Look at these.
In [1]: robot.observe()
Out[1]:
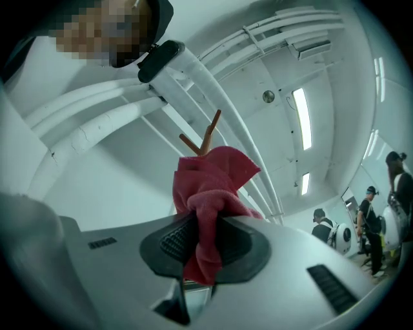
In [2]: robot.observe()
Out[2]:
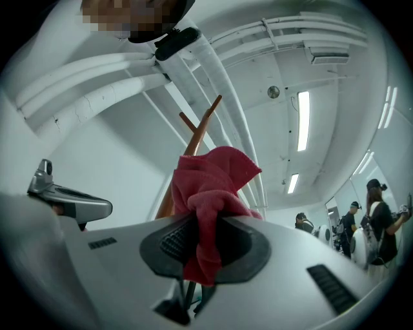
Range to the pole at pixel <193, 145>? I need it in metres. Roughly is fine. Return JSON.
{"value_m": 0.24}
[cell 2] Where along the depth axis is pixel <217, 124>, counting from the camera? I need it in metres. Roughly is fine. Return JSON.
{"value_m": 0.73}
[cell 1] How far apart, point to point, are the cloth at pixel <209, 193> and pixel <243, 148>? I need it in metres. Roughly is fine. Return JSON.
{"value_m": 0.77}
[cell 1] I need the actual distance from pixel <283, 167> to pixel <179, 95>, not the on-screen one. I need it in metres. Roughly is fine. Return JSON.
{"value_m": 3.01}
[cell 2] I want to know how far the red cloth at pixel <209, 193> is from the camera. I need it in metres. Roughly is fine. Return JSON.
{"value_m": 0.10}
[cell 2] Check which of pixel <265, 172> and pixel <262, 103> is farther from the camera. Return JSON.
{"value": "pixel <265, 172>"}
